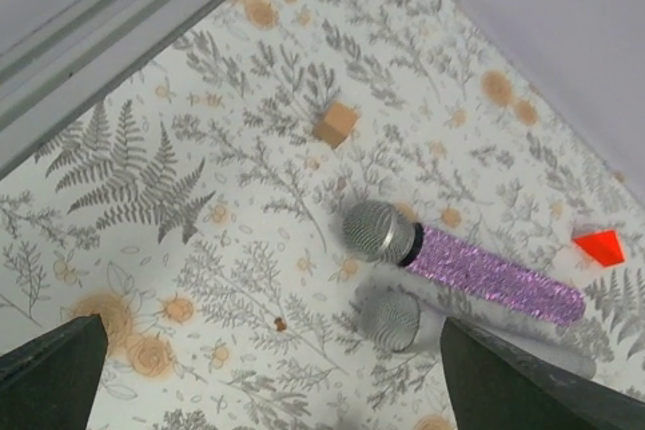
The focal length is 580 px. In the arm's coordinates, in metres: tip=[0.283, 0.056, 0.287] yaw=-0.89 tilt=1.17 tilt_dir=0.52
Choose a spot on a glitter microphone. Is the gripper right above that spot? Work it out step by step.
Glitter microphone: pixel (391, 241)
Going straight down, the gripper lands at: (131, 383)
Error right in the picture ~ 0.182 m
Error up in the picture ~ 0.109 m
Picture right, in the arm's axes = (cos(yaw), sin(yaw)) = (cos(-0.89), sin(-0.89)) = (0.629, -0.777)
Picture up, in the arm's axes = (-sin(yaw), cos(yaw)) = (0.777, 0.629)
Move = error right * picture right + error up * picture up = 0.182 * (0.629, -0.777) + 0.109 * (0.777, 0.629) = (0.199, -0.073) m
Goal = tip + move = (0.283, 0.056) + (0.199, -0.073) = (0.482, -0.017) m
Length of the move = sqrt(0.199**2 + (-0.073)**2) = 0.212 m
Lined up (within 0.02 m)? 0.212 >= 0.02, so no
